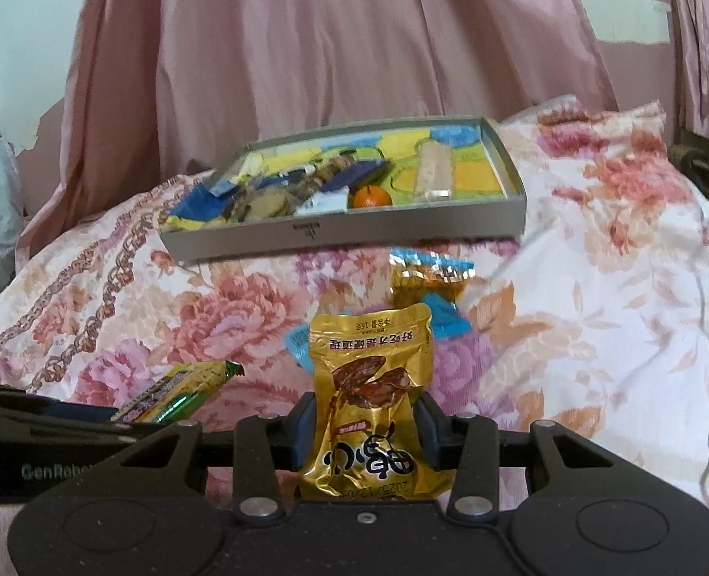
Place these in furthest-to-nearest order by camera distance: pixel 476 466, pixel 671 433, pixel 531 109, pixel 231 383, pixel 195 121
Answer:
pixel 195 121 > pixel 531 109 > pixel 231 383 > pixel 671 433 > pixel 476 466

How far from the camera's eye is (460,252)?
30.6cm

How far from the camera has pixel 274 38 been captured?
1.983ft

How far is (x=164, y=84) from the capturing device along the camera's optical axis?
1.856 ft

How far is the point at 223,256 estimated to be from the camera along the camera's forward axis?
36.4cm

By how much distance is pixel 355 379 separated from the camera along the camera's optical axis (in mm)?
139

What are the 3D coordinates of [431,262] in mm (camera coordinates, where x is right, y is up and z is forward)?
(66, 23, 312)

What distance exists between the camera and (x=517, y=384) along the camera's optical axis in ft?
0.65

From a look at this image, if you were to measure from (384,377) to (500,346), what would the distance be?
140 mm

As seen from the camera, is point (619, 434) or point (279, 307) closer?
point (619, 434)

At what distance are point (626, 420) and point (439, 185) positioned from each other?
0.23 metres

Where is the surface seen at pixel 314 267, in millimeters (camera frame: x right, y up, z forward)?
(-37, 19, 334)

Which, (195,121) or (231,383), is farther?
(195,121)

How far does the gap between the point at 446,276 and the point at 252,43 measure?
0.65m

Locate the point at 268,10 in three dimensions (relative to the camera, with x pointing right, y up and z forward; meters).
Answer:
(-0.177, 0.564, 0.568)

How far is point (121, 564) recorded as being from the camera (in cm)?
3.3

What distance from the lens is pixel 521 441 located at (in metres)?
0.08

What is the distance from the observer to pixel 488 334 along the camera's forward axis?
0.26m

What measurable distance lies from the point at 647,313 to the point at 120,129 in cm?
88.8

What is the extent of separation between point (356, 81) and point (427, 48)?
0.487ft

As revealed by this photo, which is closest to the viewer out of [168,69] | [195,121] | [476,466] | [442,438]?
[476,466]

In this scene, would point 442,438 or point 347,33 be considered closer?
point 442,438

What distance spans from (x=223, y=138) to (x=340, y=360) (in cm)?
70.2
